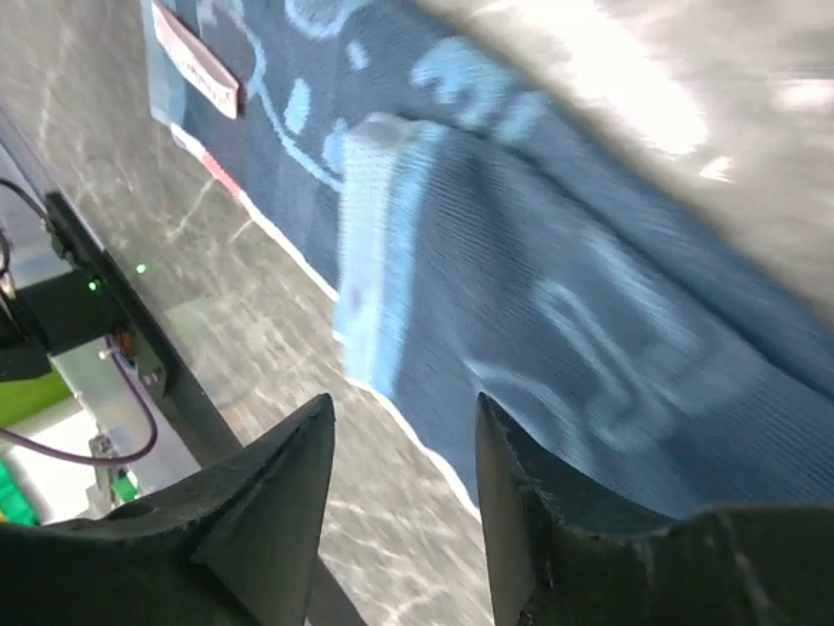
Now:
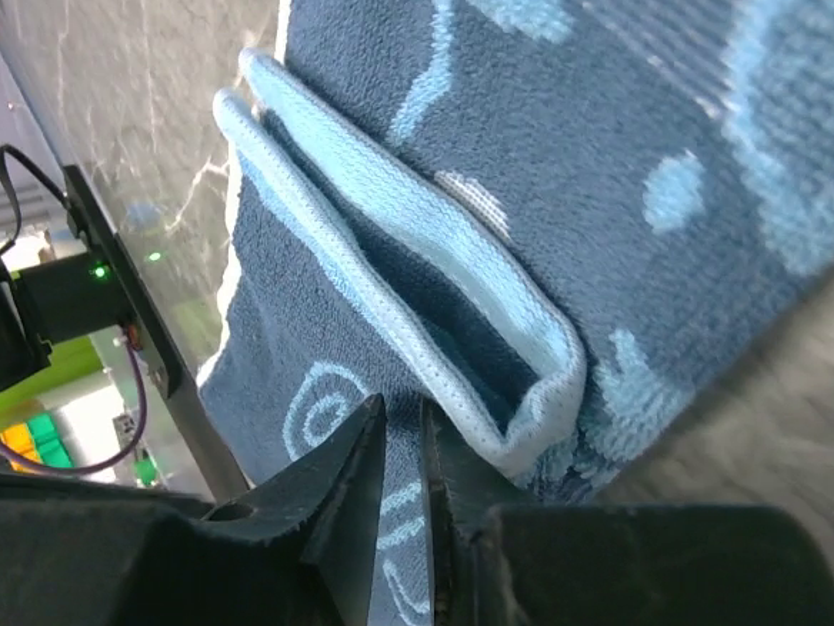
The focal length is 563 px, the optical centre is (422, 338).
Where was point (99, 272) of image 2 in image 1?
[91, 285]
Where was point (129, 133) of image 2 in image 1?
[130, 156]
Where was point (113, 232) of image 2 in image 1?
[101, 249]
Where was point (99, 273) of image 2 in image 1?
[91, 287]
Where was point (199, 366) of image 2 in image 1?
[197, 358]
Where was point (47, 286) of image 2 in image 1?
[44, 300]
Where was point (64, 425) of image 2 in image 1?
[17, 467]
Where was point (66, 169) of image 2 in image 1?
[47, 196]
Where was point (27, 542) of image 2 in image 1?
on the gripper
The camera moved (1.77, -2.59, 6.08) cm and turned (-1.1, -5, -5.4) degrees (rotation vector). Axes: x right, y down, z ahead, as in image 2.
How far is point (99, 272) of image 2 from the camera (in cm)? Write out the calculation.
Same point in image 1: (91, 285)
Lens distortion: small
Corrected for the turn = (91, 285) rotated by (1.1, 5, 5.4) degrees = (160, 249)
Parallax in x = 160 − 99 = 61 px
Pixels from centre = 160 − 422 = -262 px
Depth = (focal length × move right − pixels from centre × move ahead) ÷ parallax = (563 × 1.77 − (-262) × 6.08) ÷ 61 = (996.51 − (-1592.96)) ÷ 61 = 2589.47 ÷ 61 = 42.5 cm
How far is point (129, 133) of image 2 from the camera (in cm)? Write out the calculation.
Same point in image 1: (130, 156)
Lens distortion: small
Corrected for the turn = (130, 156) rotated by (1.1, 5, 5.4) degrees = (206, 128)
Parallax in x = 206 − 129 = 77 px
Pixels from centre = 206 − 422 = -216 px
Depth = (focal length × move right − pixels from centre × move ahead) ÷ parallax = (563 × 1.77 − (-216) × 6.08) ÷ 77 = (996.51 − (-1313.28)) ÷ 77 = 2309.79 ÷ 77 = 30.0 cm
